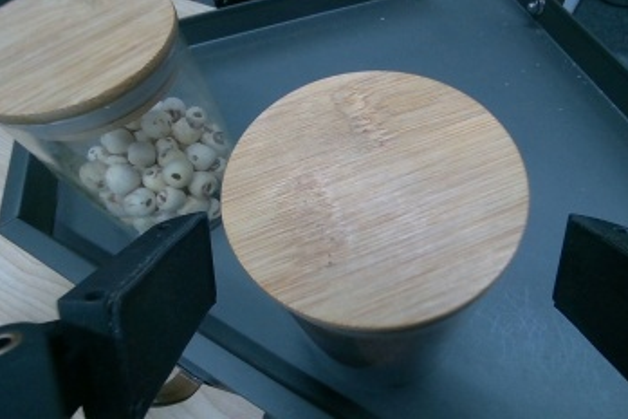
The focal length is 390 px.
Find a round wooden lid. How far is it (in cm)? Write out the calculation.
Pixel: (374, 192)
Opposite edges: (222, 201), (527, 201)
Span in pixels = 527 - 222 = 305 px
Actual span ~ 6.6 cm
Distance from the camera = focal length * actual span / span in pixels = 390 * 6.6 / 305 = 8.4 cm
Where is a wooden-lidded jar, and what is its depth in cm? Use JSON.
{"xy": [85, 80], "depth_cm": 11.1}
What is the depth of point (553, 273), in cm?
16.0
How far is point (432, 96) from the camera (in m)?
0.100
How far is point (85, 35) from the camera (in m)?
0.122
